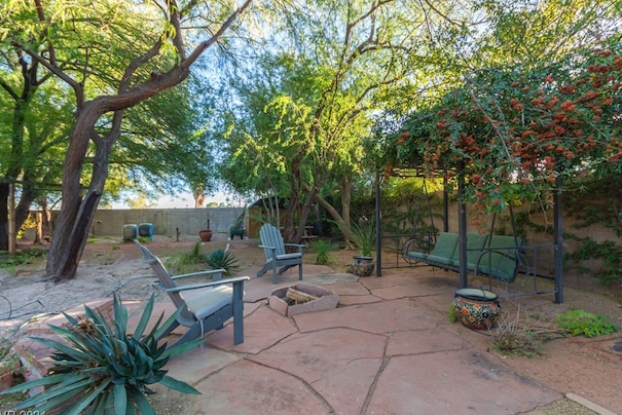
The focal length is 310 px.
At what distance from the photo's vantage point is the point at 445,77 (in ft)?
13.8

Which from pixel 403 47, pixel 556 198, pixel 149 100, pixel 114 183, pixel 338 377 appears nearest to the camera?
pixel 338 377

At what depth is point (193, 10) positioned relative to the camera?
5.07 meters

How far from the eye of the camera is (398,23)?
5.24m

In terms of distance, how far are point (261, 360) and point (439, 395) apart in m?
1.18

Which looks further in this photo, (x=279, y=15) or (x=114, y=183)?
(x=114, y=183)

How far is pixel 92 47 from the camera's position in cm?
461

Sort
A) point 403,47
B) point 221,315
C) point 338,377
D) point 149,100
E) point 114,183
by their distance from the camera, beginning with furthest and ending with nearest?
point 114,183 > point 149,100 > point 403,47 > point 221,315 > point 338,377

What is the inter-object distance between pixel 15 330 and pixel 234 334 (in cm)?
215

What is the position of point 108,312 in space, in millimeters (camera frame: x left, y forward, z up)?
(1961, 3019, -1023)

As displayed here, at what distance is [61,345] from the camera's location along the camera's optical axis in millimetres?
1666

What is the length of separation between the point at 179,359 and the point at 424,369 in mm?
1735

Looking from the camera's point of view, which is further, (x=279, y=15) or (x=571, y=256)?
(x=279, y=15)

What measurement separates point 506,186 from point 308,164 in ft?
17.1

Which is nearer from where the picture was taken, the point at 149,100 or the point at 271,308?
the point at 271,308

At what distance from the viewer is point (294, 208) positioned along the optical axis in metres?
7.49

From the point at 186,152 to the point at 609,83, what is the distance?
7250 mm

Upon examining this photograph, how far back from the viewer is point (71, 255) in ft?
15.9

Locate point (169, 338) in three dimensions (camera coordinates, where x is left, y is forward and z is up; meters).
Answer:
(1.21, 2.65, -1.12)

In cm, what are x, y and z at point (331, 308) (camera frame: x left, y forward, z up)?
(-23, 330, -109)

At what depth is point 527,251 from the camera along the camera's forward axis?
4349 mm

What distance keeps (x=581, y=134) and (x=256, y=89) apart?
5349 millimetres

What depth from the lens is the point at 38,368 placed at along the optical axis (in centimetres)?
191
